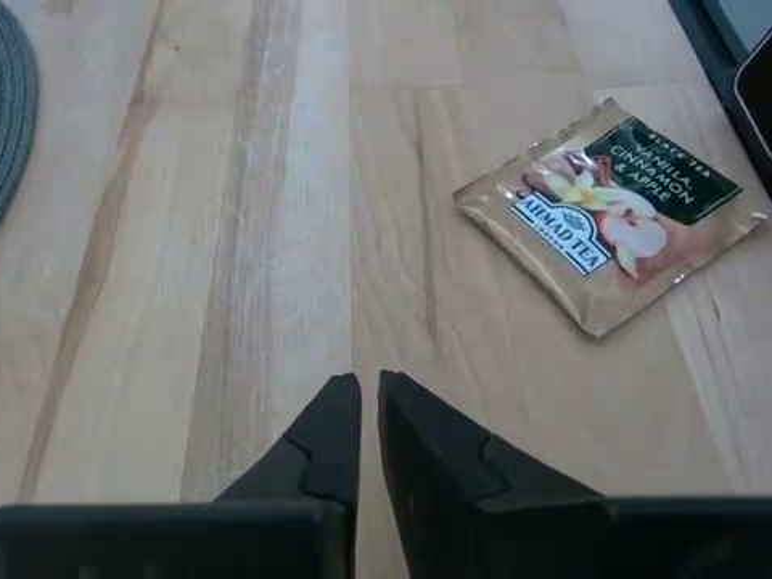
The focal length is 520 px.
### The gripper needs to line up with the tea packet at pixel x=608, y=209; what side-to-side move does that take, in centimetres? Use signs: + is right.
8.2

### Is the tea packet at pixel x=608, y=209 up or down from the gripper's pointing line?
up

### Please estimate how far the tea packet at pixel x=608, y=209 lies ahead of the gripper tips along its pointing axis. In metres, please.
0.065

